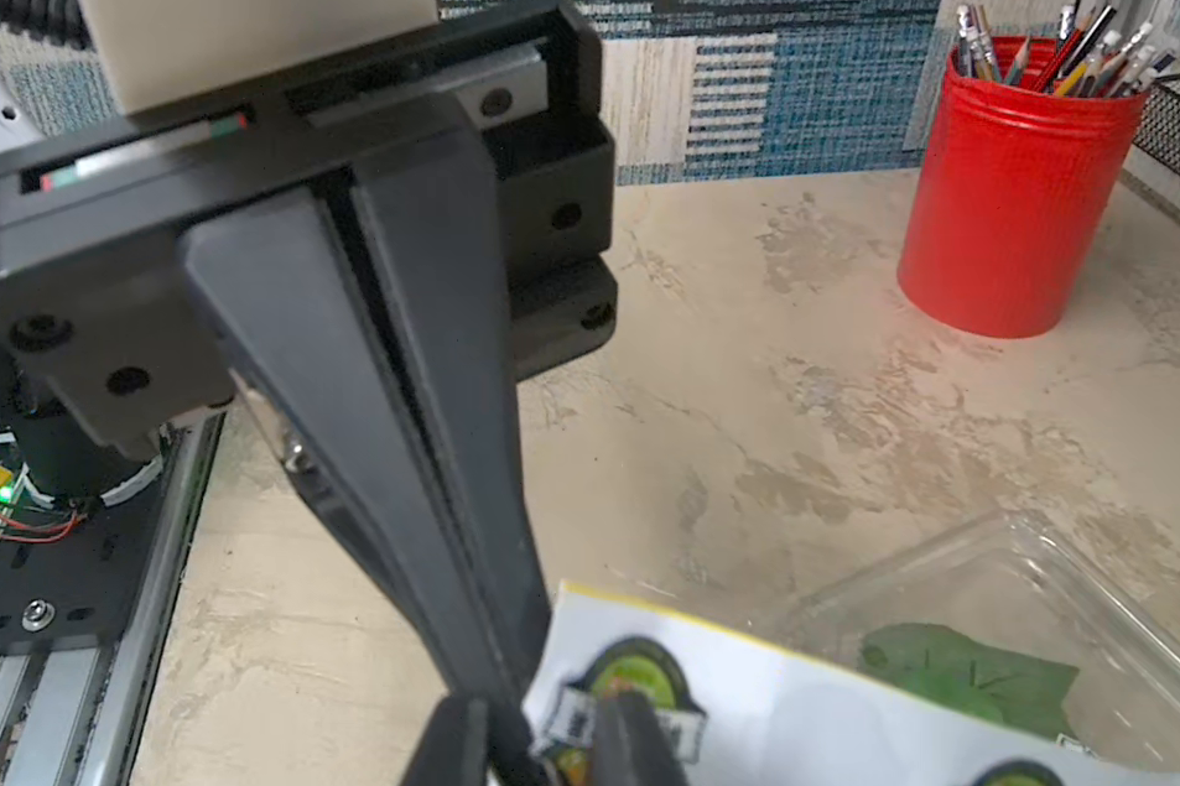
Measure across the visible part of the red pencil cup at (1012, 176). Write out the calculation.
Actual size ≈ 14.9 cm
Edge pixels: (958, 327), (1043, 94)
Size in the image = sqrt((1043 - 958)^2 + (327 - 94)^2) = 248 px
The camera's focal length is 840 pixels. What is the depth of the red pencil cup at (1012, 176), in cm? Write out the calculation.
Depth = focal length * actual size / size in the image = 840 * 14.9 / 248 = 50.5 cm
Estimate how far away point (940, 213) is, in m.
0.545
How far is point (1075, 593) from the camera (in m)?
0.396
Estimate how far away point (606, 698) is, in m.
0.093
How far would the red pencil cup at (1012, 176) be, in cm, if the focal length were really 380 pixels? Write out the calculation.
Depth = focal length * actual size / size in the image = 380 * 14.9 / 248 = 22.8 cm
